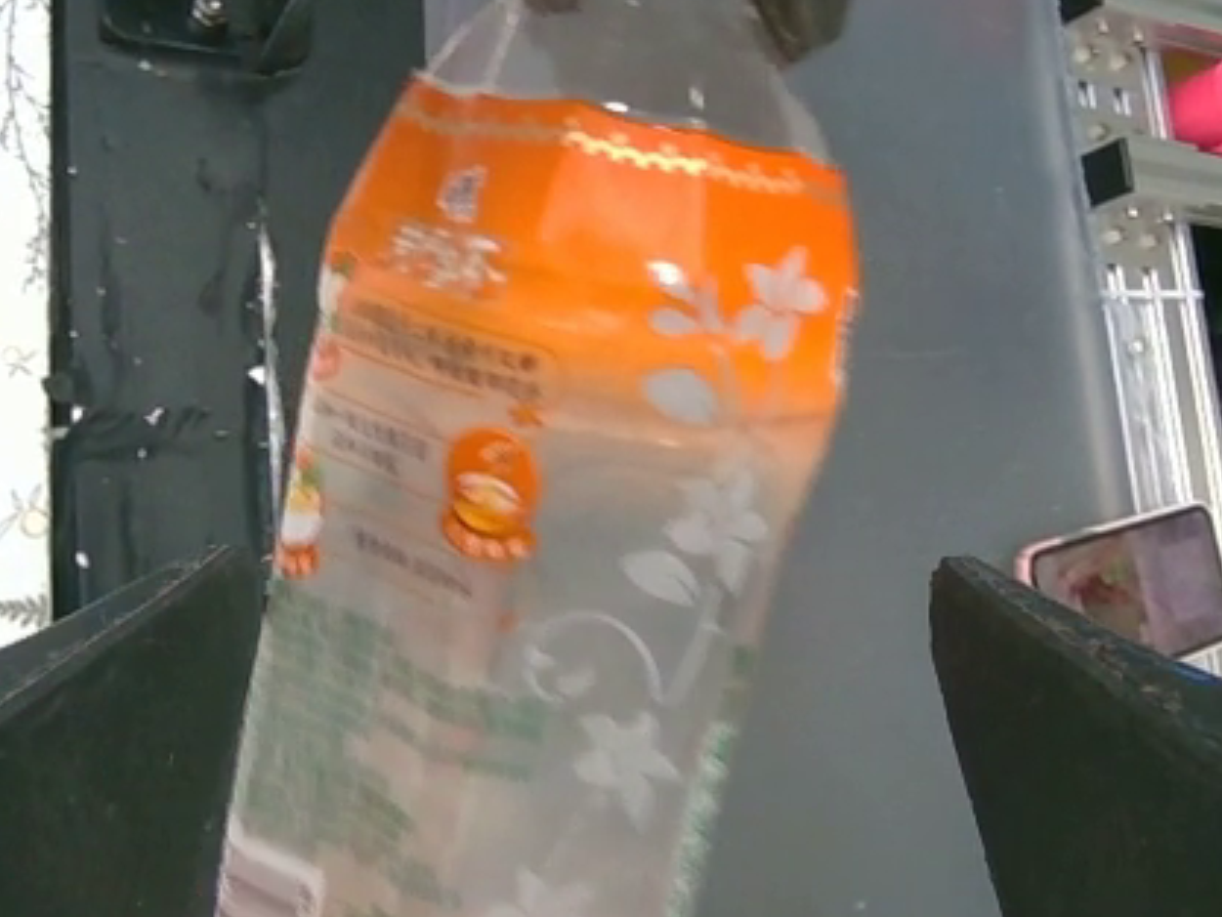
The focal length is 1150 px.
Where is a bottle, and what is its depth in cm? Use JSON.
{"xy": [587, 288], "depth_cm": 11.5}
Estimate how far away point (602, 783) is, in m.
0.129
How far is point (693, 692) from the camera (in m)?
0.128
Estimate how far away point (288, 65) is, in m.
0.407
